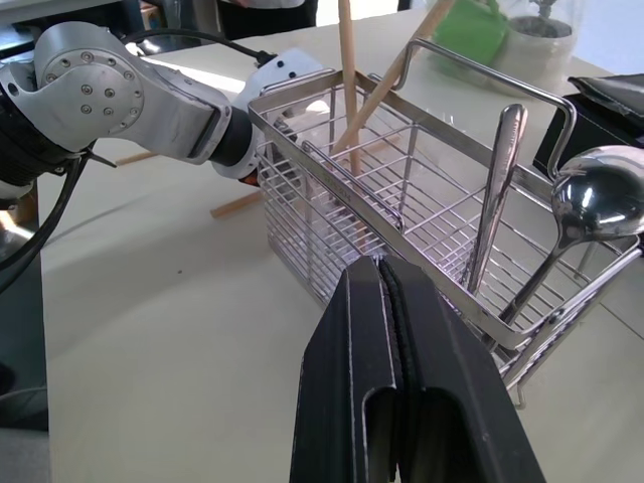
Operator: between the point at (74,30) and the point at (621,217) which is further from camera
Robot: The point at (74,30) is further away.
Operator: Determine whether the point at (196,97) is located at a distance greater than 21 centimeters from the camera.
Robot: Yep
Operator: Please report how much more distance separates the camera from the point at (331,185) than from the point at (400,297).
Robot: It's 13.1 centimeters deeper.
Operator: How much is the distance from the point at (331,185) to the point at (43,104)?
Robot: I'd say 17.1 centimeters.
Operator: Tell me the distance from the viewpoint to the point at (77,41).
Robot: The point at (77,41) sits about 21.9 centimeters away.
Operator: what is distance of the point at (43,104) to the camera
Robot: It's 22.3 centimeters away.
